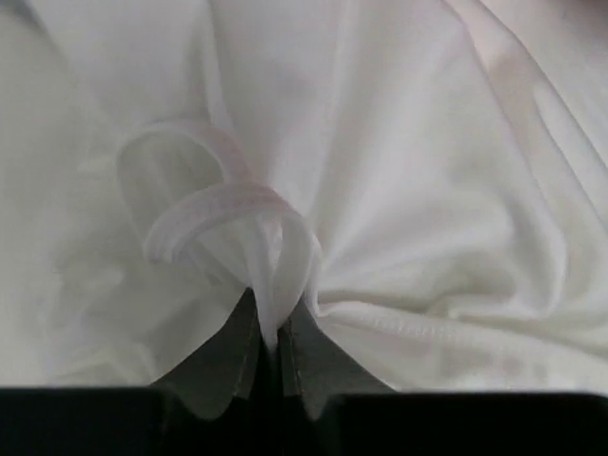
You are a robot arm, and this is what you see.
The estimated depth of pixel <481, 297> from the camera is 6.5 in.
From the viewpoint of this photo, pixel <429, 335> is 6.5 in away.
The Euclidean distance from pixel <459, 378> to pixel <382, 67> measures 4.0 in.
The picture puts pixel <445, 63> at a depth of 5.9 in.
